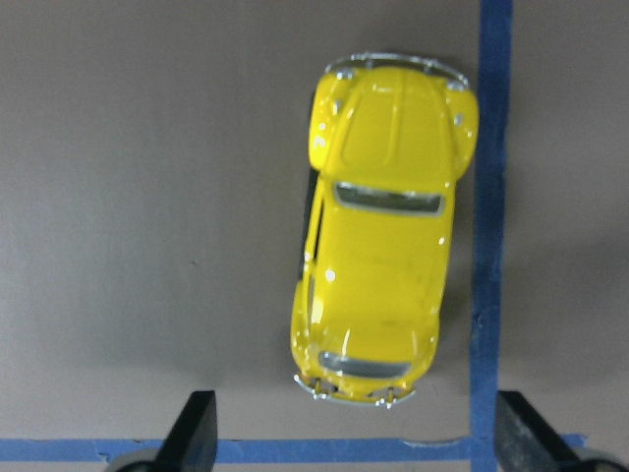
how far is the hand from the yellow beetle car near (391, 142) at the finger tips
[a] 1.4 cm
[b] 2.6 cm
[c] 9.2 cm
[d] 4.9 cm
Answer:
[c] 9.2 cm
